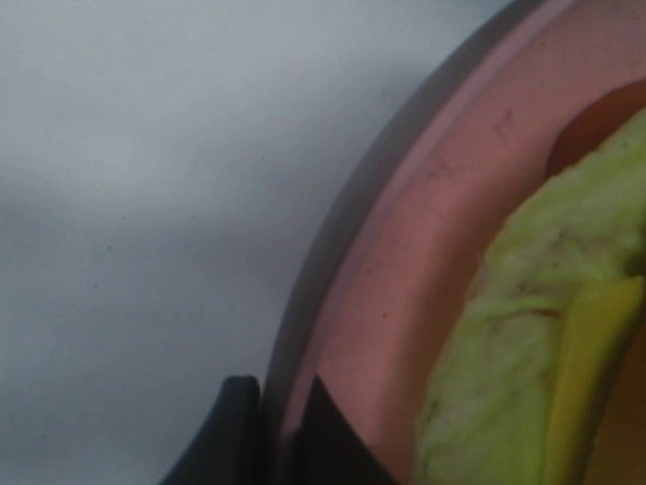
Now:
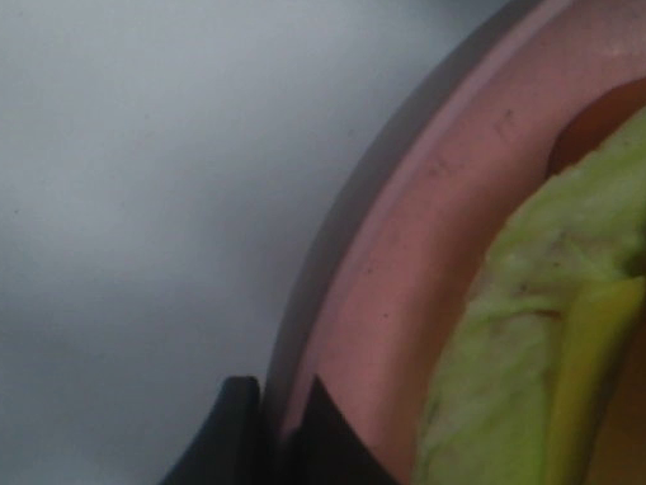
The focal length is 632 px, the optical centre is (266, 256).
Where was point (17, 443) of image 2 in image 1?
[155, 437]
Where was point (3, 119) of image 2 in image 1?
[67, 180]
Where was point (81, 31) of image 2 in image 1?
[109, 82]
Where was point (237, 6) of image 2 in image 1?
[238, 13]
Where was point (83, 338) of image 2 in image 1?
[183, 339]
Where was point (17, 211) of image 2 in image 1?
[100, 251]
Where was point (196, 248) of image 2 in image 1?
[258, 238]
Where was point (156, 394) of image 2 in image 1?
[258, 368]
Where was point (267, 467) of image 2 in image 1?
on the gripper
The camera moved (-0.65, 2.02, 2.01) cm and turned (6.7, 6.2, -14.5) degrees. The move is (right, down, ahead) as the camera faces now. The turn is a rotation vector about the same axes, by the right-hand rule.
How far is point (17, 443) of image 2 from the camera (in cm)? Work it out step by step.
In image 1: (155, 437)
Lens distortion: small
With the camera's turn undone = (155, 437) rotated by (-6.7, -6.2, 14.5) degrees = (23, 481)
Shift in y = 481 − 443 = 38 px
Pixels from centre = 481 − 256 = 225 px
Depth = (focal length × move down − pixels from centre × move ahead) ÷ shift = (632 × 2.02 − 225 × 2.01) ÷ 38 = (1276.64 − 452.25) ÷ 38 = 824.39 ÷ 38 = 21.7 cm
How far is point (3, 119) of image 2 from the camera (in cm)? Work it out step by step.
In image 1: (67, 180)
Lens distortion: small
With the camera's turn undone = (67, 180) rotated by (-6.7, -6.2, 14.5) degrees = (10, 195)
Shift in y = 195 − 119 = 76 px
Pixels from centre = 195 − 256 = -61 px
Depth = (focal length × move down − pixels from centre × move ahead) ÷ shift = (632 × 2.02 − (-61) × 2.01) ÷ 76 = (1276.64 − (-122.61)) ÷ 76 = 1399.25 ÷ 76 = 18.4 cm
